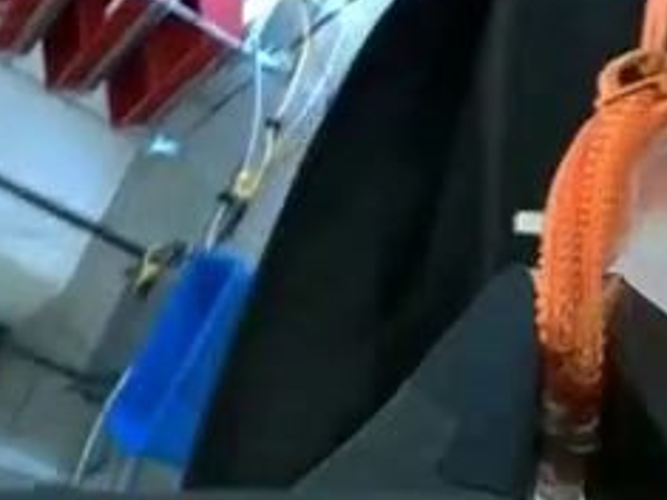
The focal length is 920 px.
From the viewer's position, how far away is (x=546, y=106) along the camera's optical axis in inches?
12.50

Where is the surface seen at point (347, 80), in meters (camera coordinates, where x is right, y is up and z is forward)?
(0.006, 0.067, 0.360)

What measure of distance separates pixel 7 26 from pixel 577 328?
4435 mm

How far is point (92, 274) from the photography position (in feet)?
13.099

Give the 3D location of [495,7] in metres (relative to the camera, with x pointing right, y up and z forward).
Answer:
(0.063, 0.094, 0.344)

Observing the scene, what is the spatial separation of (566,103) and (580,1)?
0.038 meters

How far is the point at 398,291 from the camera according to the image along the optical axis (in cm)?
33.1

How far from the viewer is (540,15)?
322 mm

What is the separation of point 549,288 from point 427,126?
272 millimetres

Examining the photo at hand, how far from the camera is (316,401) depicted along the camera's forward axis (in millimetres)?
313

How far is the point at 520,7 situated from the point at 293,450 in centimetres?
17.4

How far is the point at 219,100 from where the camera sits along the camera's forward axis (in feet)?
14.401

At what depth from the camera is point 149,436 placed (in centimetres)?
262.7

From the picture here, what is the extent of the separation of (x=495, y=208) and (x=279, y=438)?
0.106m

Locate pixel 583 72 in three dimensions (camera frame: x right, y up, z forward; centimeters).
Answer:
(8.7, 6.2, 30.8)

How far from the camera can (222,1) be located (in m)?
4.007

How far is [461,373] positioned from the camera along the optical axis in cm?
7.8
